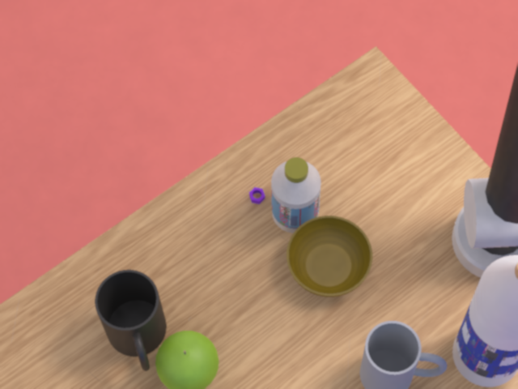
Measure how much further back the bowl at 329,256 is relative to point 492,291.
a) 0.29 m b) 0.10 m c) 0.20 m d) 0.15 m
a)
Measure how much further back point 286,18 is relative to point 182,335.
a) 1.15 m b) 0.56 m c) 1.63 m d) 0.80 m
a)
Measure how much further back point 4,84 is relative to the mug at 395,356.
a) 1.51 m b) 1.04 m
b)
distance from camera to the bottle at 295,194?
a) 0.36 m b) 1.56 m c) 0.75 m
b)
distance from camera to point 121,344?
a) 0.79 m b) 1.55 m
b)
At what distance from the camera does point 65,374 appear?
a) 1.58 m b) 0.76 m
a)
